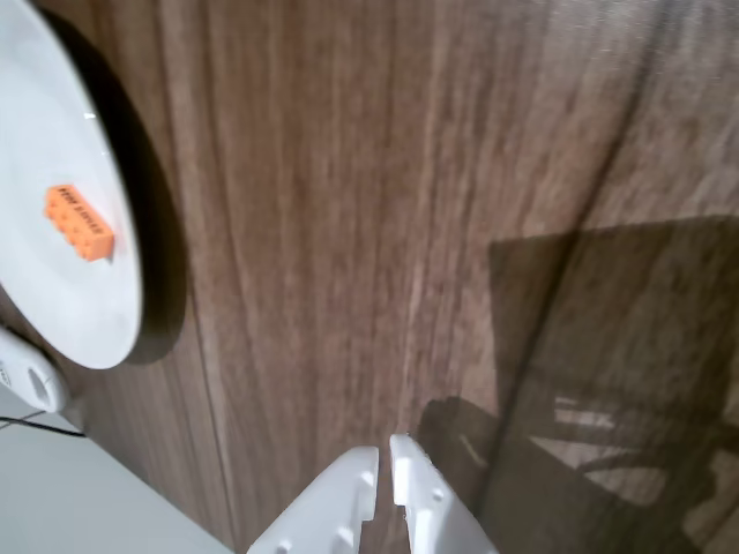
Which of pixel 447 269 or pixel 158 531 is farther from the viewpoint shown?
pixel 158 531

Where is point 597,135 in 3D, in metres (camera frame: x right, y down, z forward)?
(0.056, -0.036, 0.086)

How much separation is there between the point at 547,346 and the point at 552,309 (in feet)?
0.035

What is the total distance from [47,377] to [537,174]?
429 mm

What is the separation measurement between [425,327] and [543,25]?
8.1 cm

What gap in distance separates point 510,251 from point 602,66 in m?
0.043

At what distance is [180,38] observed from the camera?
0.143 m

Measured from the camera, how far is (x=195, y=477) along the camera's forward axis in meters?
0.283

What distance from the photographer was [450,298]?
11.9cm

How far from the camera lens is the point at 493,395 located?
0.123m

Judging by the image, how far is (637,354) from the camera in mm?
96

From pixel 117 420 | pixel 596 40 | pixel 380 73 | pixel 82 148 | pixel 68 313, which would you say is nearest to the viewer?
pixel 596 40

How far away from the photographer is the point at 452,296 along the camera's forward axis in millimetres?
119

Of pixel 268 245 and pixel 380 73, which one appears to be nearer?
pixel 380 73

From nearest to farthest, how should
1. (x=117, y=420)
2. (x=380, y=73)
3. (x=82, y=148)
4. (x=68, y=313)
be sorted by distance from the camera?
(x=380, y=73) → (x=82, y=148) → (x=68, y=313) → (x=117, y=420)

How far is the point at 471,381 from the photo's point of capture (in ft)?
0.411

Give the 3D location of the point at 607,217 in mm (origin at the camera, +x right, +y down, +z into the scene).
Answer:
(60, -19, 90)

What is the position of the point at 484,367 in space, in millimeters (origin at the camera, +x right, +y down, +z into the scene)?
(44, 20, 121)

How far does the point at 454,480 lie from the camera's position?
0.472 feet

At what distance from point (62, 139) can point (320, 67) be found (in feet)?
0.497

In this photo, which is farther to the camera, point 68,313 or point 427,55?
point 68,313

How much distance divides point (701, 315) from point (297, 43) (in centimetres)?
12.4

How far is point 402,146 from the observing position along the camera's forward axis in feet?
0.364
